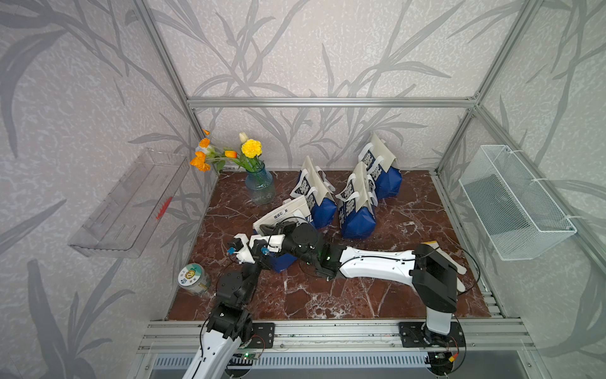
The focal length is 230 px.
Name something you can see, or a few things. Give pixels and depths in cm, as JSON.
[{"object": "white wire mesh basket", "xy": [498, 207], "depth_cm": 107.1}, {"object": "blue glass vase", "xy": [260, 187], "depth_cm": 101.0}, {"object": "artificial flower bouquet", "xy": [205, 153], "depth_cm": 92.3}]
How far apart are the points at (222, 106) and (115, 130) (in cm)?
42.4
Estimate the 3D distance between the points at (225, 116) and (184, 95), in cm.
16.8
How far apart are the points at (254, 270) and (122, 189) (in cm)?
45.1
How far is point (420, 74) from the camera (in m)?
0.906
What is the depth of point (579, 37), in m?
0.610
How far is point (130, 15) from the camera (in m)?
0.700
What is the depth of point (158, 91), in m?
0.824
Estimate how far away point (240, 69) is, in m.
0.880
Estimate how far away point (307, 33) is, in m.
0.795
